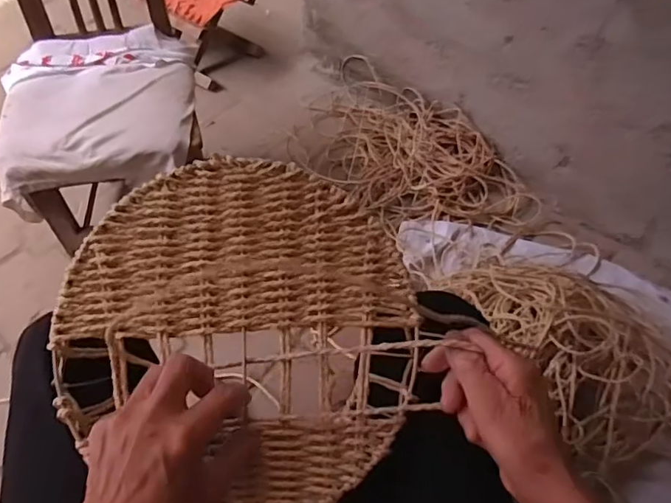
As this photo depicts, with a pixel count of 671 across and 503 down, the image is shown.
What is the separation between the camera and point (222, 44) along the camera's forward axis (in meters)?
1.569

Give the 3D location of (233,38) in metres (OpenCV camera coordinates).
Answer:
(-0.306, -0.634, 1.572)

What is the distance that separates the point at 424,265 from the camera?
1.121 m

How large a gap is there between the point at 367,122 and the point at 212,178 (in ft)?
3.406

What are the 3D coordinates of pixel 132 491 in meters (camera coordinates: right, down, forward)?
(-0.121, 0.144, 0.304)

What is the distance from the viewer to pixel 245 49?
61.88 inches

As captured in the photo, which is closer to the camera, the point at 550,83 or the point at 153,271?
the point at 153,271

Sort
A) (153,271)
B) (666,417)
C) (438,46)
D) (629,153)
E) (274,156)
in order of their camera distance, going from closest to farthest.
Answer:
(153,271), (666,417), (629,153), (438,46), (274,156)

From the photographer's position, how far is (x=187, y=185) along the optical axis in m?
0.427

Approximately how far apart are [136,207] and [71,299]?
0.088 m

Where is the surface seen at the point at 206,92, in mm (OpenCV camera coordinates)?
(-373, -456, 1502)

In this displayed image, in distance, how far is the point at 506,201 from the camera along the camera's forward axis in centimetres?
127.1

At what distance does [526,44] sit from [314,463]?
3.216 feet

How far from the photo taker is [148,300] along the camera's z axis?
403 mm

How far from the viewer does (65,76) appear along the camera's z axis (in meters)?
0.960

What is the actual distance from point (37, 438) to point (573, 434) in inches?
30.94

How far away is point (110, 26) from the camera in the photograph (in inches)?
40.20

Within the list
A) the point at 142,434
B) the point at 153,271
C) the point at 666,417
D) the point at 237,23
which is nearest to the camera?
the point at 142,434

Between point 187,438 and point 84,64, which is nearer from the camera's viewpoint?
point 187,438

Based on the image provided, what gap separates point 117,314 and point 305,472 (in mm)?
188

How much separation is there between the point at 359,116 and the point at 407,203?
0.323 m

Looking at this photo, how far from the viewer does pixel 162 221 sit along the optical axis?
417mm

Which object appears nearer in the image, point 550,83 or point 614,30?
point 614,30
